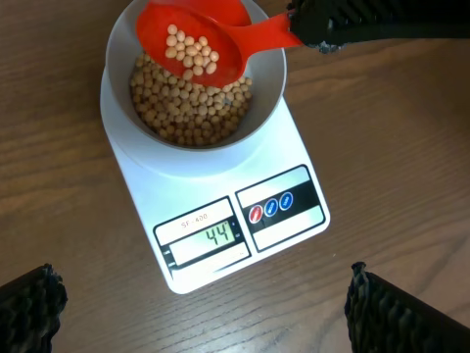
Report the depth value at the scoop. Roughly is fine.

Approx. 179 mm

The gripper must shift which way to line up with the white scale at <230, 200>, left or right?

Right

What's the along-axis gap between the gripper tips and the white scale? Roughly is fine.

Approx. 159 mm

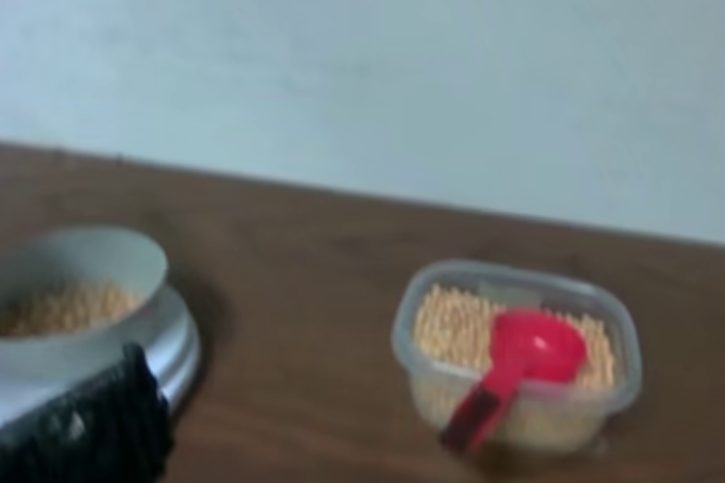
Report the depth value at the bowl at <99, 253>. Roughly is fine.

Approx. 427 mm

The gripper must shift which way to line up with the bowl at <99, 253>, left or right?

Left

What's the along-axis gap between the gripper tips and the scoop? Roughly is fine.

Approx. 241 mm

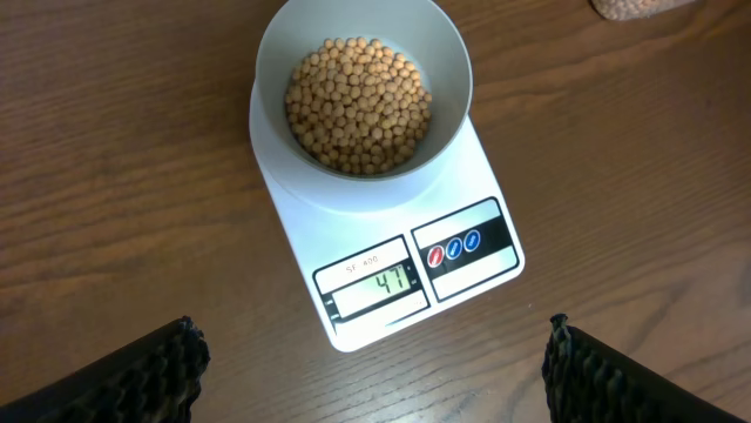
Report the depth value at the bowl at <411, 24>. Roughly is fine.

Approx. 234 mm

The gripper must shift which way to line up with the white scale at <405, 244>, left or right?

Right

What's the along-axis gap between the gripper tips and the white scale? Roughly is fine.

Approx. 157 mm

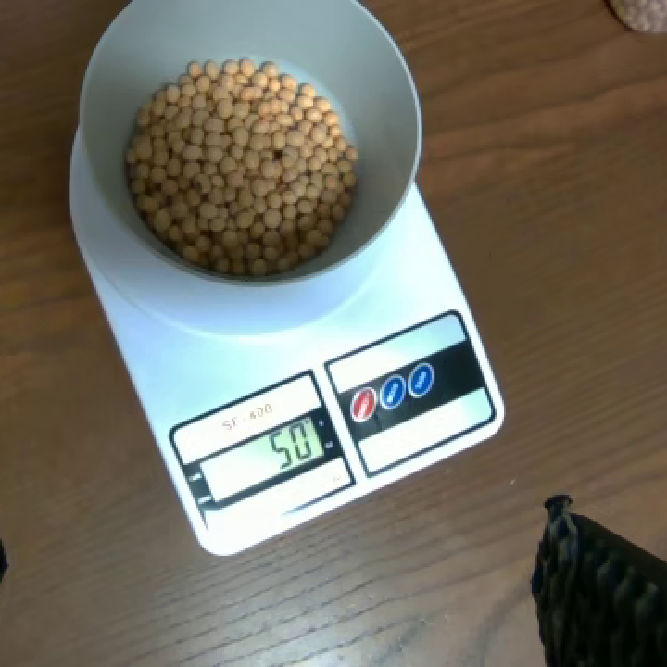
Report the depth value at the bowl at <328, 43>. Roughly is fine.

Approx. 235 mm

The gripper must shift which way to line up with the white scale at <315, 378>, left or right?

Right

What's the along-axis gap between the gripper tips and the white scale? Roughly is fine.

Approx. 159 mm

